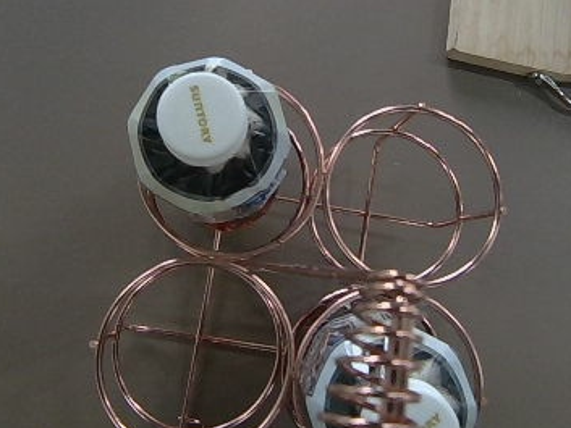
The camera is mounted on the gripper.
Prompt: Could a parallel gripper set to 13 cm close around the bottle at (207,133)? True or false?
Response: True

